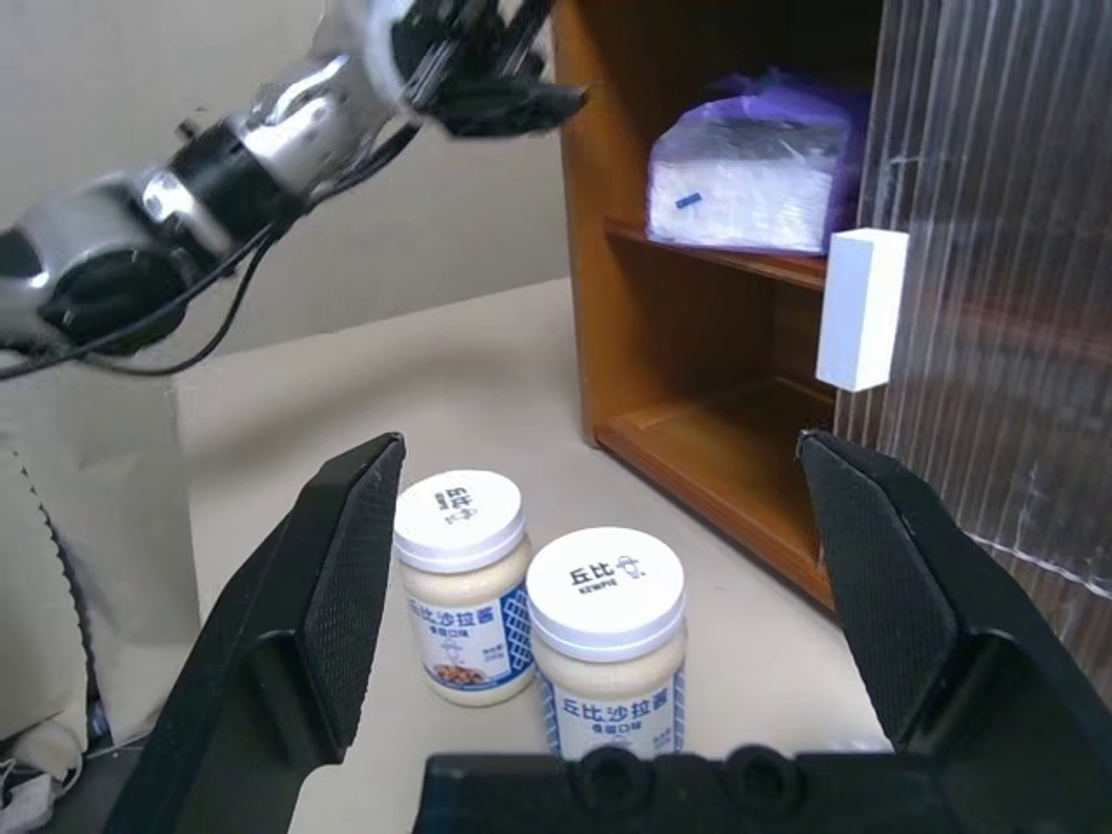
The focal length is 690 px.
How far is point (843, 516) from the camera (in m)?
0.10
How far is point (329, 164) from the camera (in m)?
0.35
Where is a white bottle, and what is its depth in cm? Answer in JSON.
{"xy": [603, 586], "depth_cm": 23.6}
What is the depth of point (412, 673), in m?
0.33
